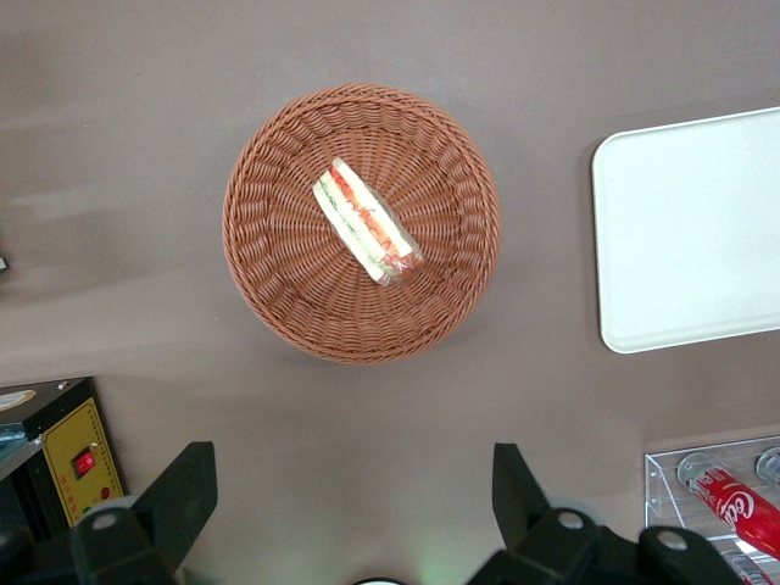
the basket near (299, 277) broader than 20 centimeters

Yes

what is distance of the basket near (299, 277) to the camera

The distance from the camera to the basket near (299, 277) comes out to 55.0 centimeters.

